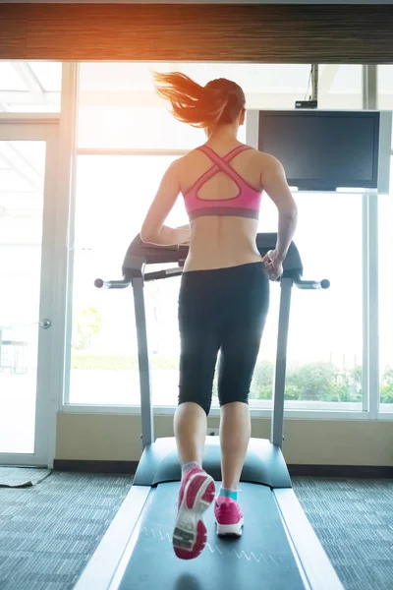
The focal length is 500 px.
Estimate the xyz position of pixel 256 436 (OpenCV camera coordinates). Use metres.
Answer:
(0.40, 0.94, 3.38)

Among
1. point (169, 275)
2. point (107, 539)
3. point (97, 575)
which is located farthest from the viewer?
point (169, 275)

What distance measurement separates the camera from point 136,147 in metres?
3.58

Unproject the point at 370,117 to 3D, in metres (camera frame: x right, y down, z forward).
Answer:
(1.08, -1.09, 3.11)

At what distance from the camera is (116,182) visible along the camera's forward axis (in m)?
3.64

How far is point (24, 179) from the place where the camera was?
11.9 feet

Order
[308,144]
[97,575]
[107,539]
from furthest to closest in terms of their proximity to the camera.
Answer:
1. [308,144]
2. [107,539]
3. [97,575]

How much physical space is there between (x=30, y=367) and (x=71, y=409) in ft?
1.37

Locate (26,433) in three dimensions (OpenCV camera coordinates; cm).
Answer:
(-120, 97, 354)

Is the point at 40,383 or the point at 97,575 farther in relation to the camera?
the point at 40,383

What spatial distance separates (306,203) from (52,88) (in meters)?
1.98

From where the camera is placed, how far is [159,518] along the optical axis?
6.05 ft

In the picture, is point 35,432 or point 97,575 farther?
point 35,432

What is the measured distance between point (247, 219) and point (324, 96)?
2.37m

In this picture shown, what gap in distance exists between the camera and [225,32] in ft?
8.89

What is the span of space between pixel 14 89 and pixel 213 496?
329 centimetres

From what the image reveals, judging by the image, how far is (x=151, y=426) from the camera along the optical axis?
2.61 metres

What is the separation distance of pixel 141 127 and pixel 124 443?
2.20 meters

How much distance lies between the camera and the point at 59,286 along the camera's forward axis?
11.6 ft

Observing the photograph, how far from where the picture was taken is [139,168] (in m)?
3.63

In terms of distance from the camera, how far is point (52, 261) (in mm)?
3551

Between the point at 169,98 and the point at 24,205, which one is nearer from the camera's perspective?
the point at 169,98

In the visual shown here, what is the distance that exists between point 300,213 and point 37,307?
77.8 inches
